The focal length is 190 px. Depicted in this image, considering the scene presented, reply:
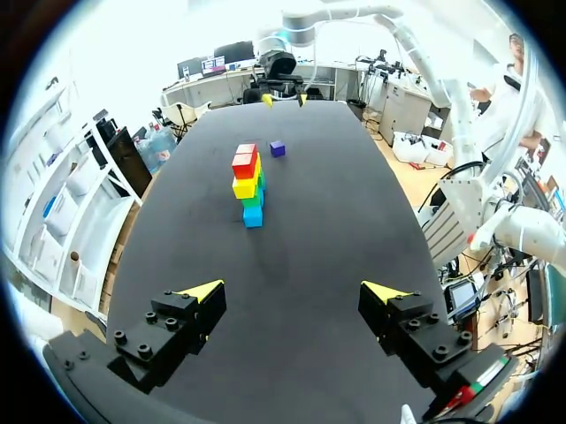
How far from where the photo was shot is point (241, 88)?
2.421 meters

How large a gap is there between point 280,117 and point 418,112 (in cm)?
182.7

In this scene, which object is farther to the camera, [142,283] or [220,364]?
[142,283]

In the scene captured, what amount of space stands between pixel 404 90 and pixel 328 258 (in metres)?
1.989

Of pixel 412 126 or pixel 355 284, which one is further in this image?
pixel 412 126

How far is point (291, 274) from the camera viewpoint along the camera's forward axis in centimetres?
29.5

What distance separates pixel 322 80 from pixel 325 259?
294.1cm

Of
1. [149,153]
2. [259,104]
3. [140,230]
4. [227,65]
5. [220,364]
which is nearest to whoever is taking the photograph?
[220,364]

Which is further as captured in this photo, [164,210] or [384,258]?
[164,210]

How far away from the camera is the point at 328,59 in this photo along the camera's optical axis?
194.9 centimetres

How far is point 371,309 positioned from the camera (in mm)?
84

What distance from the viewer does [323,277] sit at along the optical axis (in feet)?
0.948

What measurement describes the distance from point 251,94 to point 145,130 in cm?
147.7

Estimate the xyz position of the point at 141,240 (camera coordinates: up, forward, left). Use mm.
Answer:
(-57, 332, 355)

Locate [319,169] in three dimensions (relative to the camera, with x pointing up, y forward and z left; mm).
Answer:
(117, 445, -70)

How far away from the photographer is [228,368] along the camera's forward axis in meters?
0.199

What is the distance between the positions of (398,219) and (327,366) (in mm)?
312

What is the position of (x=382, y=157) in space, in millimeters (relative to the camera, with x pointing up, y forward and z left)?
(172, 479, -266)

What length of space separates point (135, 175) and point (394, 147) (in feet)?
9.050

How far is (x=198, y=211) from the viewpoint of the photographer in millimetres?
376

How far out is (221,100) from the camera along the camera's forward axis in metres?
2.547

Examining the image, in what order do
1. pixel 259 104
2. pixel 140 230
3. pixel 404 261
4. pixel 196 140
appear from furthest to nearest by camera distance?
pixel 259 104, pixel 196 140, pixel 140 230, pixel 404 261

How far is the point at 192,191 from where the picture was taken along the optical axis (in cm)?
41.5
